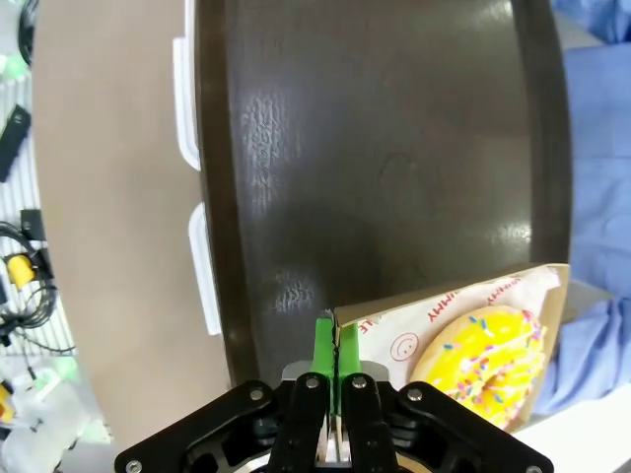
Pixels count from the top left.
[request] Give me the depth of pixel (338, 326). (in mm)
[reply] 135
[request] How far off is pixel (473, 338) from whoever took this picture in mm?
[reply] 156
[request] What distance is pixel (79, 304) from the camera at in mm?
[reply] 446
